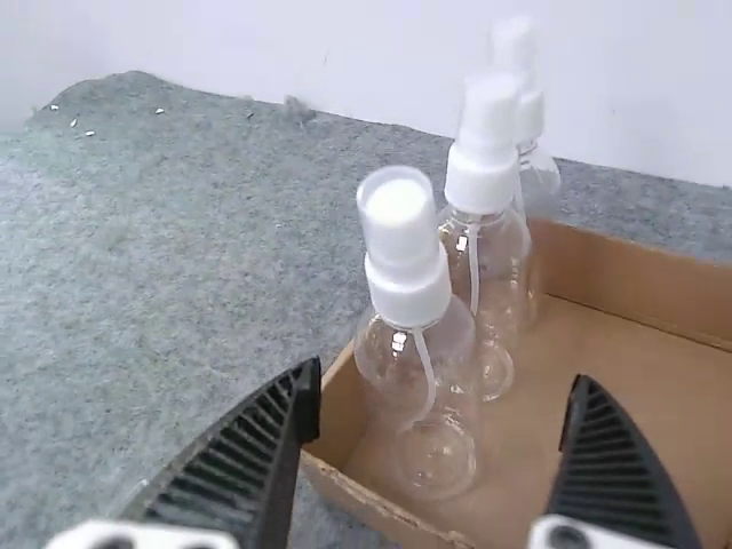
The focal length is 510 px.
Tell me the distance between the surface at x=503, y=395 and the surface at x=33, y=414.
Approximately 243 millimeters.

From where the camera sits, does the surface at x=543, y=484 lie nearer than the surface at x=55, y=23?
yes

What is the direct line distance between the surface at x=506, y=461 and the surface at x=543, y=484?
My estimate is 18 millimeters.

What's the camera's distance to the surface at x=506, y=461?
That's 228 millimeters.

